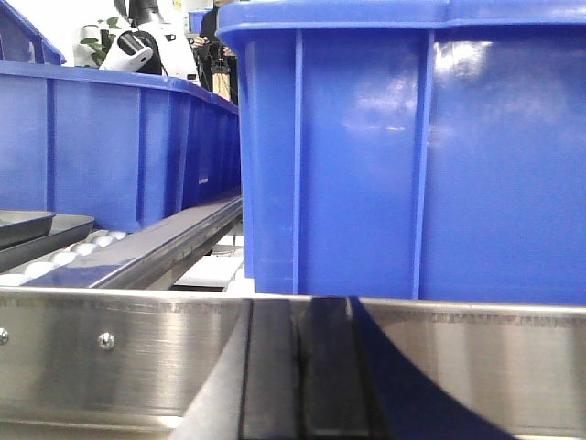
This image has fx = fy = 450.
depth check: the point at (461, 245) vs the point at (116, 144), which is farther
point at (116, 144)
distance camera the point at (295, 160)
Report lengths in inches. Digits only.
9.6
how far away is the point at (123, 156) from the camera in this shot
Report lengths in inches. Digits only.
19.3
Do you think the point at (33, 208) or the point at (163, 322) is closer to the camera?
point at (163, 322)
